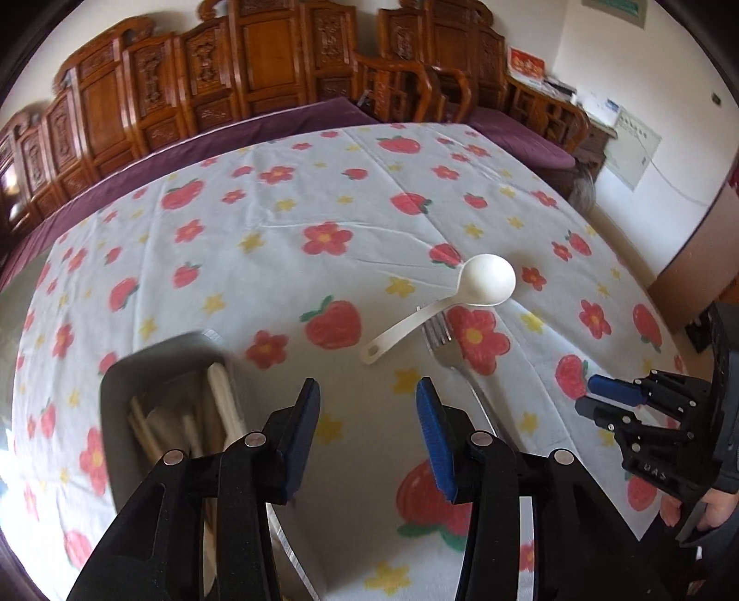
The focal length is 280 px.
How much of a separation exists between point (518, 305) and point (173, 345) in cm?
31.4

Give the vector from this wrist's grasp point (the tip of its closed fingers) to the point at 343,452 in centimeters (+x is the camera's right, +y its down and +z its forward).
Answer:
(-1.8, 6.4, 5.6)

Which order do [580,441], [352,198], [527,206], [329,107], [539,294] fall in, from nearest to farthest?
[580,441], [539,294], [352,198], [527,206], [329,107]

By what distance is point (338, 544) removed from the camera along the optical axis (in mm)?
149

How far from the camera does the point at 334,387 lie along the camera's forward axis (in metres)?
0.214

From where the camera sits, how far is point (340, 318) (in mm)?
247

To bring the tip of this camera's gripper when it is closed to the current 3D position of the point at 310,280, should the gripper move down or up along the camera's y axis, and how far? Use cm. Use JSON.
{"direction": "up", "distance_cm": 6.7}

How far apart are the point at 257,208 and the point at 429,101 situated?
536mm

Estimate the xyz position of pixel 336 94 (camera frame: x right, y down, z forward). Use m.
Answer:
(-0.132, -0.881, 0.883)

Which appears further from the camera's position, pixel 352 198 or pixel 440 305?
pixel 352 198

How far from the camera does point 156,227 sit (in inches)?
12.13

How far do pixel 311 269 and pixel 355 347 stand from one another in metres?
0.095

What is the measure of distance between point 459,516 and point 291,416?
0.531 feet

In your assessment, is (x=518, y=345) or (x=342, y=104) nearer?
(x=518, y=345)

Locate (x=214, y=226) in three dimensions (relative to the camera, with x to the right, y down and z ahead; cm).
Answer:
(-19.5, -11.1, 30.7)

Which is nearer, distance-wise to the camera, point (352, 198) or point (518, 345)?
point (518, 345)

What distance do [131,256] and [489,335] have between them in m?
0.445

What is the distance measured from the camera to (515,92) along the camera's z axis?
3.132 ft

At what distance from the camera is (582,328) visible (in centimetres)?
25.7

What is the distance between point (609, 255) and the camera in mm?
339

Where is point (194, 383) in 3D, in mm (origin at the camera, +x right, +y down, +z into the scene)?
(-147, 58, 201)

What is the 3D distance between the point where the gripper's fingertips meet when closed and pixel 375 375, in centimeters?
9.1

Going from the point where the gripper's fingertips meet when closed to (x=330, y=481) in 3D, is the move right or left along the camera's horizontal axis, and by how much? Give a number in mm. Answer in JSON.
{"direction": "left", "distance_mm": 27}

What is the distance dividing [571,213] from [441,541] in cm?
51.8

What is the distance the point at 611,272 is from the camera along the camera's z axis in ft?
1.033

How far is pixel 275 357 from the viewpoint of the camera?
22.4 cm

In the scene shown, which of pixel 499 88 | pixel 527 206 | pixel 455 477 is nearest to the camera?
pixel 455 477
